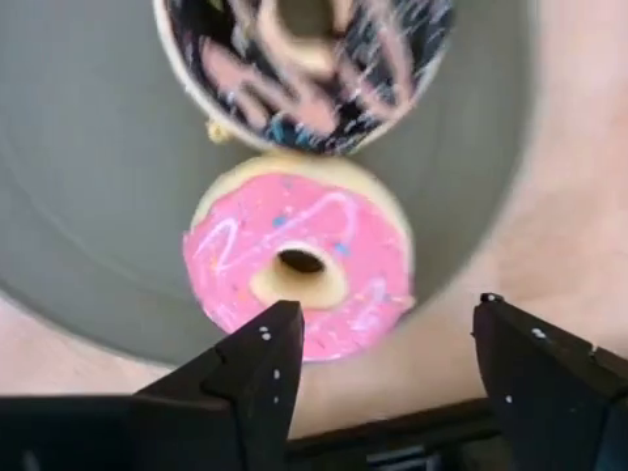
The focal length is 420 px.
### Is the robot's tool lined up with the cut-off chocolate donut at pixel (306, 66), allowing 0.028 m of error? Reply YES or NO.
NO

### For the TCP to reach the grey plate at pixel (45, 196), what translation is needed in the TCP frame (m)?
0.122 m left / 0.015 m up / 0.055 m forward

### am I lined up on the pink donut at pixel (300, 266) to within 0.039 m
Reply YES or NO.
YES

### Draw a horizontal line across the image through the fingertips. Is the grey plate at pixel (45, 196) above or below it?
above

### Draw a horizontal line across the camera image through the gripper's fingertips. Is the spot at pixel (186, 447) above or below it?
below

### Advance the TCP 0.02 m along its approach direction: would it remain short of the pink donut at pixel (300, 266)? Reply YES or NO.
YES

